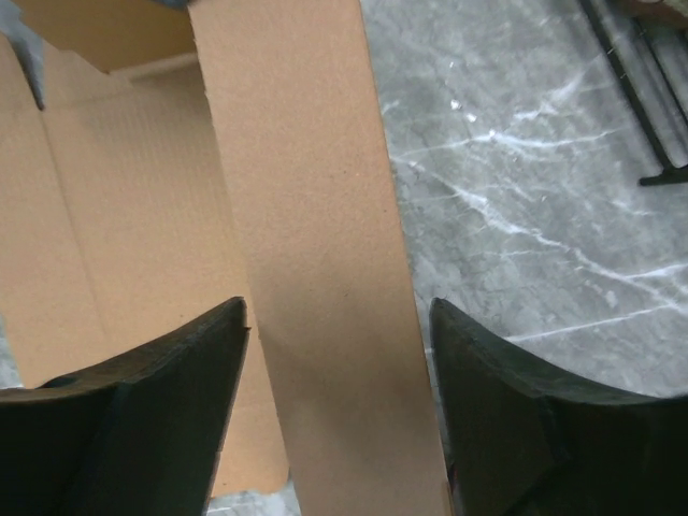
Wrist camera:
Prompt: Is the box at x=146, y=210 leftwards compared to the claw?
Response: Yes.

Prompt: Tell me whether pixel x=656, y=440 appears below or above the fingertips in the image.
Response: Below.

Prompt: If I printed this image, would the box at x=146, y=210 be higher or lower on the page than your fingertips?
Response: Higher.

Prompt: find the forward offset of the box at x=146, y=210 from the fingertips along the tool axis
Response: Approx. 2.9 inches.

